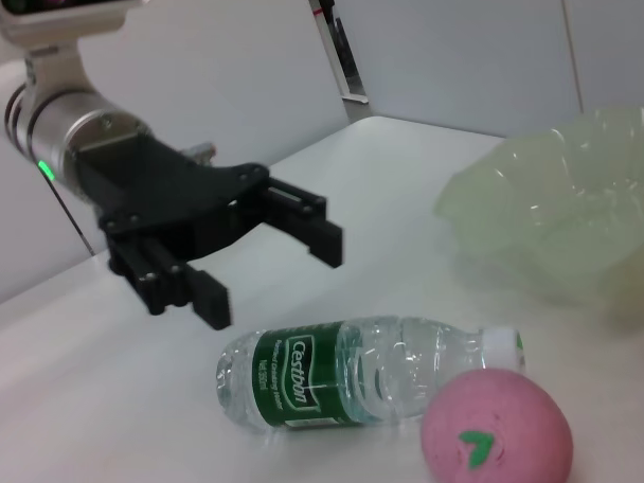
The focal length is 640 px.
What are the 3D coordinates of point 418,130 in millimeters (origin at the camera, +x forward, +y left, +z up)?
(818, -124, 141)

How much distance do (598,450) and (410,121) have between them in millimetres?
600

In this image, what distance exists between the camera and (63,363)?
59.7 centimetres

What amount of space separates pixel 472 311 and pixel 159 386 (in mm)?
249

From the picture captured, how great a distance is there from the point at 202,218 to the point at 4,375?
0.431m

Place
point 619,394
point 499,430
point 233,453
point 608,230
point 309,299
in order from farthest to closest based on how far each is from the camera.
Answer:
point 309,299 > point 608,230 > point 233,453 > point 619,394 > point 499,430

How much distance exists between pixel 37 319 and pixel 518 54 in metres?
0.571

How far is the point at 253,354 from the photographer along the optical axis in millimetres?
389

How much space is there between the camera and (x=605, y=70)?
1.761 ft

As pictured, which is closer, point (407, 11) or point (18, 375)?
point (18, 375)

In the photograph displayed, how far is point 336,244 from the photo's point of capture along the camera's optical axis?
0.301 m

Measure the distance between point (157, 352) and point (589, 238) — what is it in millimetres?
362

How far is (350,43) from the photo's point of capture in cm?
89.1

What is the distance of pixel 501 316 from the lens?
43.4 cm

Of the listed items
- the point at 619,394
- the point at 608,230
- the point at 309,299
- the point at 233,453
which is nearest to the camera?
the point at 619,394

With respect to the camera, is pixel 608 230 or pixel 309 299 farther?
pixel 309 299

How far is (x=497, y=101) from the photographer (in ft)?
2.225

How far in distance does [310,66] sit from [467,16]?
29.5 centimetres

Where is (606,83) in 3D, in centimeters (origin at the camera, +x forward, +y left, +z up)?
(54.2, -23.9, 13.3)

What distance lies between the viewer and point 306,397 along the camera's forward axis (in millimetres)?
364

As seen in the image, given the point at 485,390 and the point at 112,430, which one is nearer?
the point at 485,390

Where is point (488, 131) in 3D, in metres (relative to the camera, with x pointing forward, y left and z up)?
(0.717, -0.186, 0.122)

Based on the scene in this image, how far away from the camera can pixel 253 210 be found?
12.46 inches
